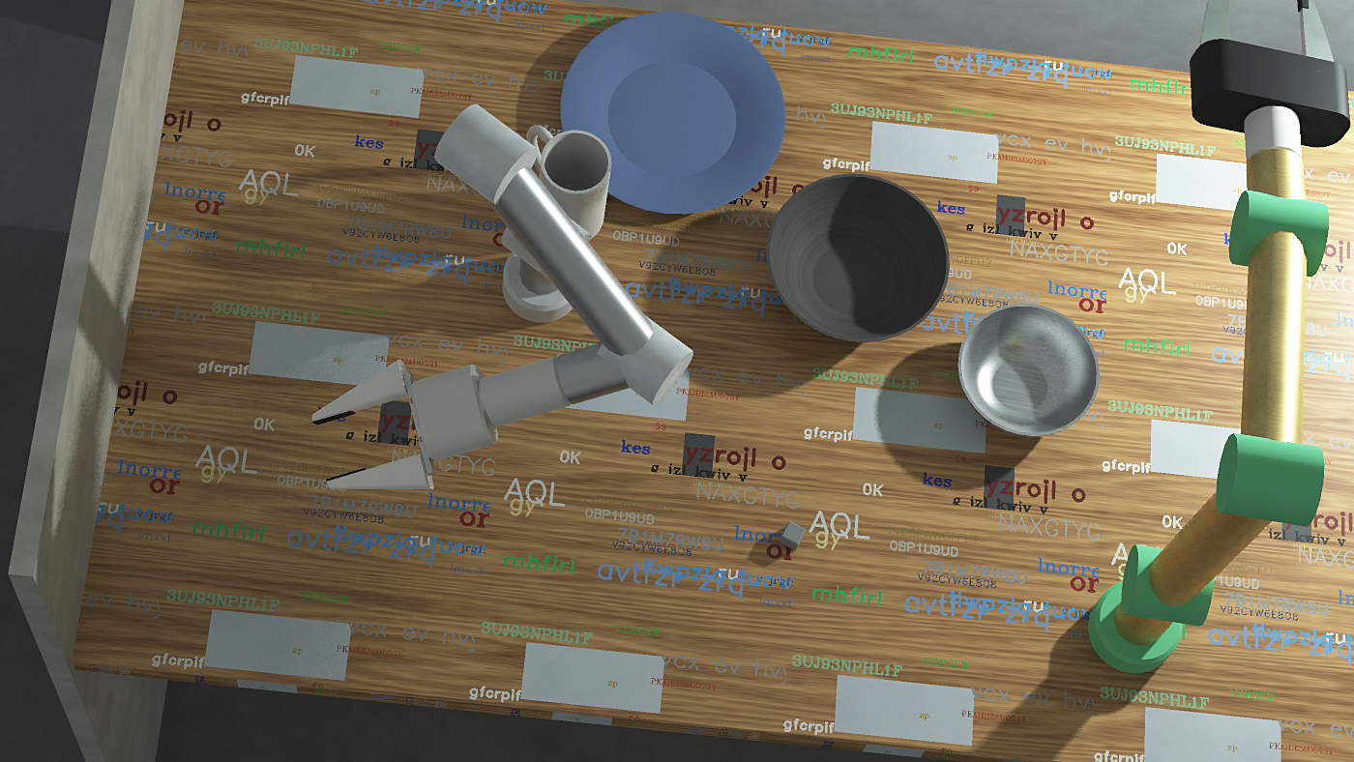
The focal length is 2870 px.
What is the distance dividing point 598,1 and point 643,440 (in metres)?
0.826

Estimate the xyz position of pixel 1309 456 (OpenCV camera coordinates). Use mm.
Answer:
(484, 58, 2197)

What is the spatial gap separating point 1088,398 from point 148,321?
887mm

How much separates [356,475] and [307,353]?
298mm

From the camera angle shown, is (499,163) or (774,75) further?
(774,75)

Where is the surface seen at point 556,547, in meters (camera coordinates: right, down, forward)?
(-0.111, 0.154, 2.643)

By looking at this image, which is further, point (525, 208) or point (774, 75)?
point (774, 75)

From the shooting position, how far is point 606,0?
334.1 cm

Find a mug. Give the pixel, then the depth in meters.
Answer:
(574, 173), 2.756 meters

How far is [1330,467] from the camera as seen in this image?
8.988 feet

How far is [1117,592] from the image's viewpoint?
2.636 metres

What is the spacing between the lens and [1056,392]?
2739mm

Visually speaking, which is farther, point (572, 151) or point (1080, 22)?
point (1080, 22)

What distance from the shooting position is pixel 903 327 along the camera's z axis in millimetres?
2712

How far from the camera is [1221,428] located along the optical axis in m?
2.745

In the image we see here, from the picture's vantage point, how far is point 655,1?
3334 millimetres

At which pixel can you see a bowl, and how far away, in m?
(858, 257), 2.776 m

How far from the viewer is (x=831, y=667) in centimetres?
262.2

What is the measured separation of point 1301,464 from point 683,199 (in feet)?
2.574
